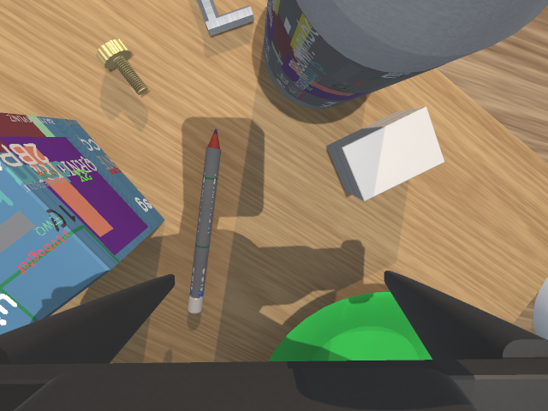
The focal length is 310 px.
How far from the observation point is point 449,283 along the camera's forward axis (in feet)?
0.647

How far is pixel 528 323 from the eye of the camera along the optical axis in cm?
20.8

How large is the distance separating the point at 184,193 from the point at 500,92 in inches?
7.50

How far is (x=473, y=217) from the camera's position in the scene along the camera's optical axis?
0.188 meters

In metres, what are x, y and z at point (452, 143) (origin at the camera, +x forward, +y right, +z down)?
(0.177, 0.106, -0.037)

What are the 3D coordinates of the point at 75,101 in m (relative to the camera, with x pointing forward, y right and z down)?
(0.161, -0.099, -0.052)

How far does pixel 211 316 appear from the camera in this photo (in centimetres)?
19.1

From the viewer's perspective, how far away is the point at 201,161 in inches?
6.72

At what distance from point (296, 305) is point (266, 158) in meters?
0.092

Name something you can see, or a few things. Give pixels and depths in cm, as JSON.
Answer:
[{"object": "box", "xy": [19, 223], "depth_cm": 10.4}, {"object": "bolt", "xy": [118, 59], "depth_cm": 15.0}, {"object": "block", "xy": [386, 153], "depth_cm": 14.4}, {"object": "pen", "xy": [205, 223], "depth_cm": 17.0}]

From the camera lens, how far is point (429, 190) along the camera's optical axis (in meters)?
0.183

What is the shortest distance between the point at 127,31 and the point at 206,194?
0.088 meters

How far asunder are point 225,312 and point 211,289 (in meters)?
0.017

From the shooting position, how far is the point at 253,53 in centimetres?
16.1

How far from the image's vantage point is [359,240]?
186mm
